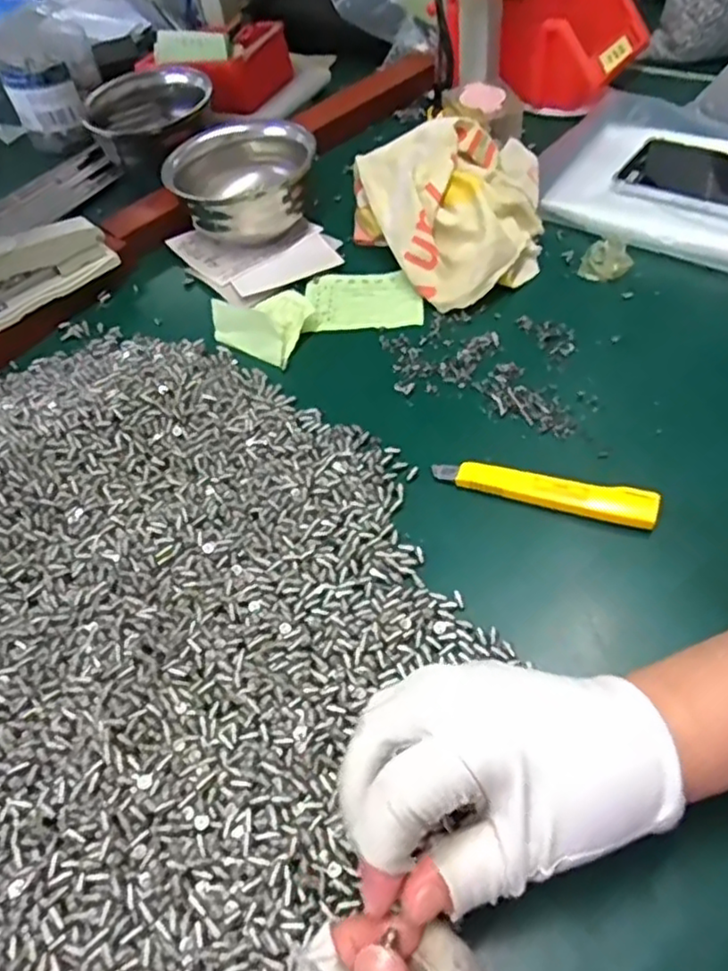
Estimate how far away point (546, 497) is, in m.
0.393
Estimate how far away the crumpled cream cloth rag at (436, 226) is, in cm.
53.1
